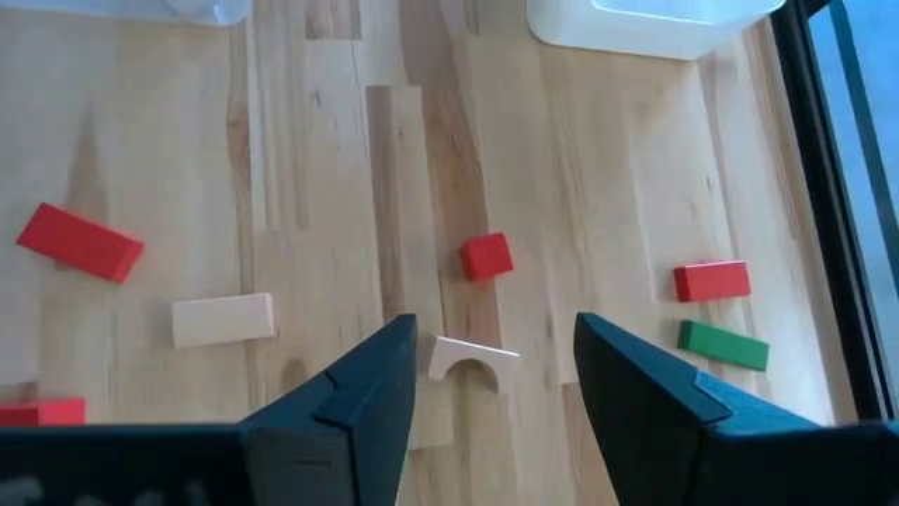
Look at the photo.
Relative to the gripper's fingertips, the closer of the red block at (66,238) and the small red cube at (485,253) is the small red cube.
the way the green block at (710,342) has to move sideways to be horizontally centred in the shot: left.
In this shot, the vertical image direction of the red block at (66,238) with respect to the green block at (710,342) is up.
